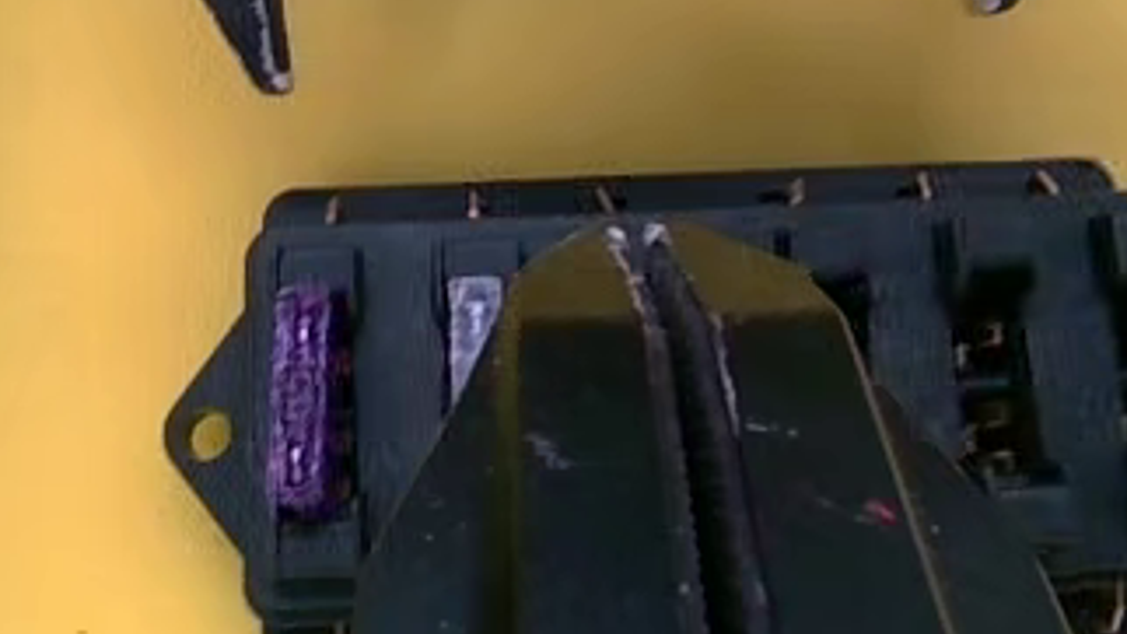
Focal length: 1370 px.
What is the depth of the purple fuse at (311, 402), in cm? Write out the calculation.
Actual size ≈ 2.0 cm
Edge pixels: (311, 285), (311, 520)
Size in the image = 520 - 285 = 235 px
Distance from the camera = focal length * actual size / size in the image = 1370 * 2.0 / 235 = 11.7 cm
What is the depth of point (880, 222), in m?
0.129
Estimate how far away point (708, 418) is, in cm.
7.2
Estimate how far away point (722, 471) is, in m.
0.068
